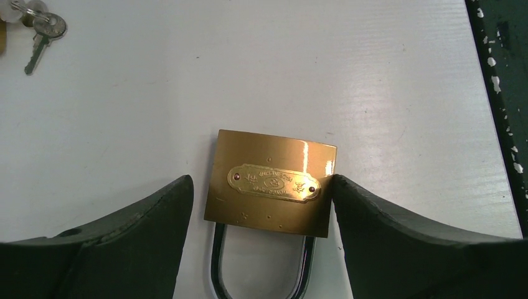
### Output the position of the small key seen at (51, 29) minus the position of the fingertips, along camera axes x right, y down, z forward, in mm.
[-139, -97, 25]

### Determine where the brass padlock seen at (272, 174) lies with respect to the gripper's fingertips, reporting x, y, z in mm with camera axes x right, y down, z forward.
[5, -5, -7]

